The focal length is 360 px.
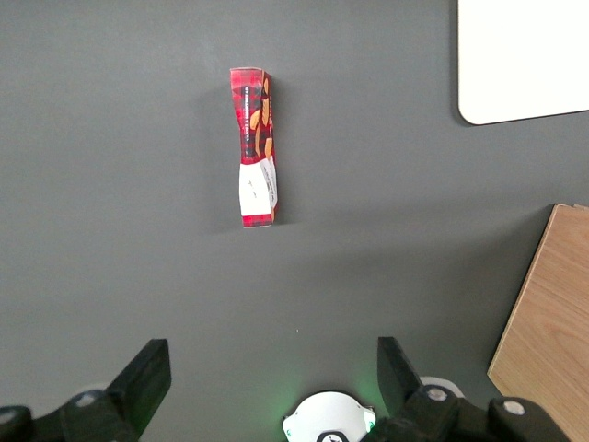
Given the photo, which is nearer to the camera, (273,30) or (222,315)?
(273,30)

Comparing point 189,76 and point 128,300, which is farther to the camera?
point 128,300

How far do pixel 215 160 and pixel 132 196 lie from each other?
153 millimetres

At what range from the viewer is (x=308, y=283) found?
0.631 meters

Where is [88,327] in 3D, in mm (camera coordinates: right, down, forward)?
(-383, 187, 653)

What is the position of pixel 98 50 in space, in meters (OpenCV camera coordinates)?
(-0.292, -0.258, 0.520)

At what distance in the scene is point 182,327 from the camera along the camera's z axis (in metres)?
0.654

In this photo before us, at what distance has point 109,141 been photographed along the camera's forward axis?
558mm

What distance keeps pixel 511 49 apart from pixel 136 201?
2.043 feet

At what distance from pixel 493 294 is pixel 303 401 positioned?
415 millimetres

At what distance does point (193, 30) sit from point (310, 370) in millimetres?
613

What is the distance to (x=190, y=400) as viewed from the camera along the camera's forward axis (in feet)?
2.307

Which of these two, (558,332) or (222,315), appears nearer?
(558,332)

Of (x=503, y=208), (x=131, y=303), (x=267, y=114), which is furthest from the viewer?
(x=131, y=303)

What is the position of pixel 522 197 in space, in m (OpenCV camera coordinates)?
(0.374, -0.047, 0.589)

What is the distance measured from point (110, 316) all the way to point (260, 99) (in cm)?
47.7

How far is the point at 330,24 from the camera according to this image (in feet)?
1.691

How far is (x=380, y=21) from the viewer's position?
51.5cm

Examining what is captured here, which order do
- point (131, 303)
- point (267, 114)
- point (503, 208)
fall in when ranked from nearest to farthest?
point (267, 114), point (503, 208), point (131, 303)

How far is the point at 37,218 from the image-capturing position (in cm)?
59.3

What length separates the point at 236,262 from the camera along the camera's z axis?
61.8 cm

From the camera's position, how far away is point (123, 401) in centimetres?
11.2

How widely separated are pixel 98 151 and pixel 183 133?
13.9 centimetres
